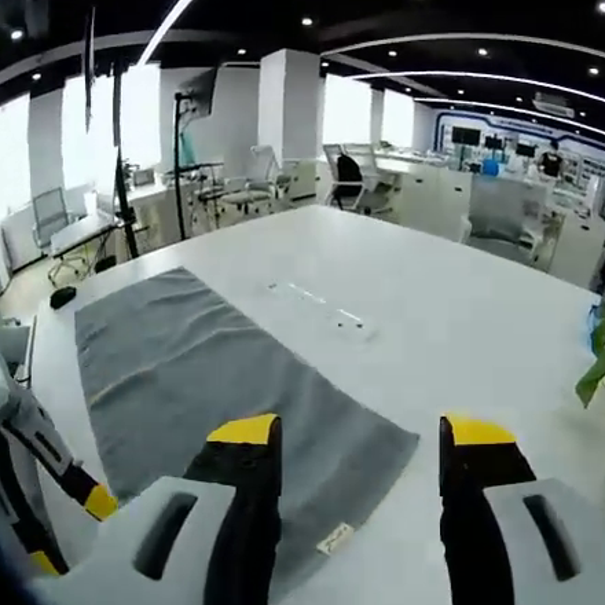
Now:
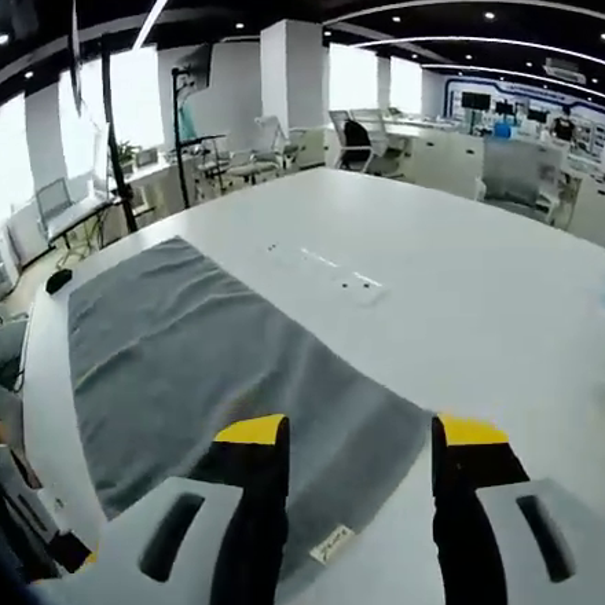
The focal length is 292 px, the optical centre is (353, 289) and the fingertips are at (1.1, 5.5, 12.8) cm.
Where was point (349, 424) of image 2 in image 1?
[344, 446]
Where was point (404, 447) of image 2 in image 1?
[392, 465]
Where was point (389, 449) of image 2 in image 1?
[379, 467]
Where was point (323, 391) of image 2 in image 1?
[321, 419]
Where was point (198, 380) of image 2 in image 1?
[209, 406]
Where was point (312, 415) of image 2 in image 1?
[311, 440]
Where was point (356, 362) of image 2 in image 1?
[351, 394]
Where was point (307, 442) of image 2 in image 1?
[305, 461]
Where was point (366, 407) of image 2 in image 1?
[359, 432]
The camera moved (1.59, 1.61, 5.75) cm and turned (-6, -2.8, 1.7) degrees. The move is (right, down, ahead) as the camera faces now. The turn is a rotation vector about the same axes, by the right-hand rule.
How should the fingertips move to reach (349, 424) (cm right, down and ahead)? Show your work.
In image 1: (344, 446)
Lens distortion: too large to triangulate
Depth by eye ≈ 26.1 cm
Right of the camera ≈ -0.3 cm
Down from the camera ≈ 13.0 cm
From the fingertips = (right, down, depth) − fingertips = (-0.3, 13.0, 26.1) − (1.1, 5.5, 12.8) = (-1.4, 7.5, 13.3) cm
Between the fingers? no
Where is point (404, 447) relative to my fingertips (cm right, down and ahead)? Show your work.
In image 1: (392, 465)
Lens distortion: too large to triangulate
Depth by eye ≈ 23.8 cm
Right of the camera ≈ 4.8 cm
Down from the camera ≈ 14.6 cm
From the fingertips = (right, down, depth) − fingertips = (4.8, 14.6, 23.8) − (1.1, 5.5, 12.8) = (3.7, 9.1, 11.0) cm
Between the fingers? no
